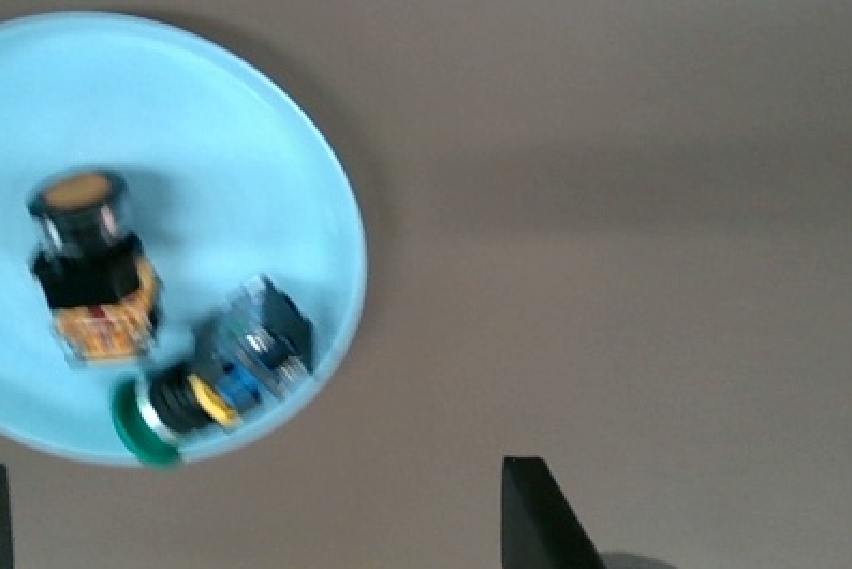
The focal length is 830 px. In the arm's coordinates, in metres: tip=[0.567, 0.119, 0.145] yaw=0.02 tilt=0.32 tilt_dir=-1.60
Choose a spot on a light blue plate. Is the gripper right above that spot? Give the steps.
Light blue plate: at (243, 194)
Where the gripper would land: (290, 166)
Offset right in the picture ~ -0.018 m
Offset up in the picture ~ -0.013 m
Picture right, in the arm's axes = (cos(yaw), sin(yaw)) = (cos(0.02), sin(0.02)) = (1.000, 0.020)
Picture up, in the arm's axes = (-sin(yaw), cos(yaw)) = (-0.020, 1.000)
Move = offset right * picture right + offset up * picture up = -0.018 * (1.000, 0.020) + (-0.013) * (-0.020, 1.000) = (-0.018, -0.013) m
Goal = tip + move = (0.567, 0.119) + (-0.018, -0.013) = (0.549, 0.106) m
Length of the move = sqrt((-0.018)**2 + (-0.013)**2) = 0.022 m
Lined up (within 0.02 m)? 0.022 >= 0.02, so no
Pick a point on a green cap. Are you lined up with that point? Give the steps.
Green cap: at (142, 441)
Where the gripper would land: (290, 166)
Offset right in the picture ~ -0.059 m
Offset up in the picture ~ -0.103 m
Picture right, in the arm's axes = (cos(yaw), sin(yaw)) = (cos(0.02), sin(0.02)) = (1.000, 0.020)
Picture up, in the arm's axes = (-sin(yaw), cos(yaw)) = (-0.020, 1.000)
Move = offset right * picture right + offset up * picture up = -0.059 * (1.000, 0.020) + (-0.103) * (-0.020, 1.000) = (-0.057, -0.104) m
Goal = tip + move = (0.567, 0.119) + (-0.057, -0.104) = (0.510, 0.015) m
Length of the move = sqrt((-0.057)**2 + (-0.104)**2) = 0.119 m
Lined up (within 0.02 m)? 0.119 >= 0.02, so no
